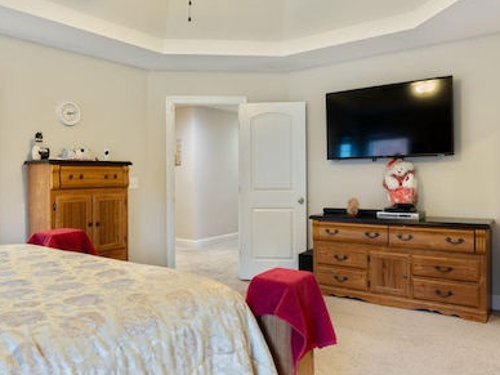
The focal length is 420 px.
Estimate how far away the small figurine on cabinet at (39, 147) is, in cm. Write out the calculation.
Endpoints: (39, 131), (39, 160)
Actual size ≈ 25.8 cm
Size in the image = 160 - 131 = 29 px
Depth = focal length × actual size / size in the image = 420 × 25.8 / 29 = 373.7 cm
